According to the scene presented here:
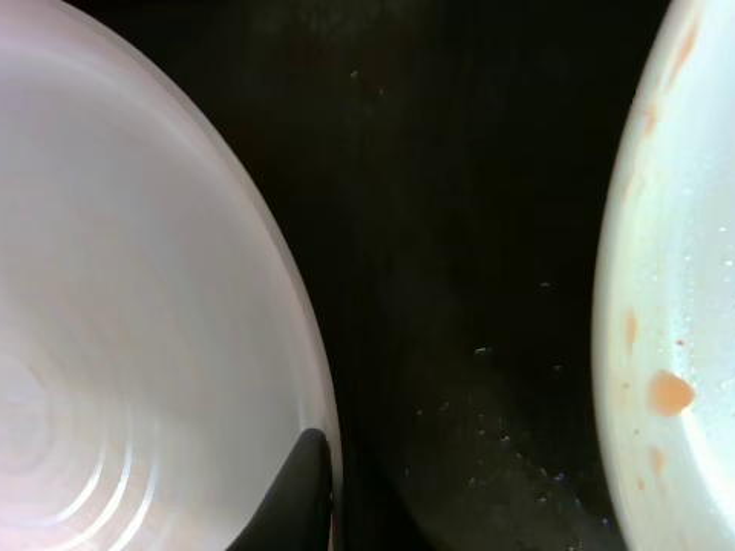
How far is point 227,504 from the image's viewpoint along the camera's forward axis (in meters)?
0.109

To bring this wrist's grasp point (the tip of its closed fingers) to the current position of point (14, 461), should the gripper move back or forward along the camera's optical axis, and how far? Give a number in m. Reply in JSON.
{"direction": "forward", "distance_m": 0.023}

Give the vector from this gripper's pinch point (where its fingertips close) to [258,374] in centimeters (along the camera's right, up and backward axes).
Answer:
(-1.6, 1.4, -0.8)

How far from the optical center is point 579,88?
0.289 ft

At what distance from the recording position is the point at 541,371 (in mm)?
95

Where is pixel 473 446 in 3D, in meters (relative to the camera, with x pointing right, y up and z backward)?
(0.021, -0.034, -0.099)

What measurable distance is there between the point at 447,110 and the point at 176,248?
0.061 m

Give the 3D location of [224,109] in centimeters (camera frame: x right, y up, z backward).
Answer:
(-2.9, 3.4, -9.9)

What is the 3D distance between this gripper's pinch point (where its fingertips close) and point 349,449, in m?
0.007

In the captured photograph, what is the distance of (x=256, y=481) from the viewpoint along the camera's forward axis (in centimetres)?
10.7

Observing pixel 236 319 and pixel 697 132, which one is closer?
pixel 697 132

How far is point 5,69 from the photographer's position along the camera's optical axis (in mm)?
103

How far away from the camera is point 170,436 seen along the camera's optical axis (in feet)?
0.356

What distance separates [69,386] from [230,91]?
0.255 ft

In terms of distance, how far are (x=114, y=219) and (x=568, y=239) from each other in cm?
9.2

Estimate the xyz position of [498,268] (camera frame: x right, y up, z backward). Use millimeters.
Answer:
(24, 1, -94)

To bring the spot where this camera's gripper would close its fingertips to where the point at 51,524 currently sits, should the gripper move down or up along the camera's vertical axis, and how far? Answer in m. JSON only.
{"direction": "down", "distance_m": 0.027}

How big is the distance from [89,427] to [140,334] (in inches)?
1.12

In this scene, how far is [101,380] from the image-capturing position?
110 millimetres

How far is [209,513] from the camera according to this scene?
11.0 cm

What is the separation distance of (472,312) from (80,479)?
3.95 inches

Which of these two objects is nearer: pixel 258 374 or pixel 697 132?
pixel 697 132

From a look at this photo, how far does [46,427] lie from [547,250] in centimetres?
12.0

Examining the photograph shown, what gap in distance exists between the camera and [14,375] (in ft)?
0.377
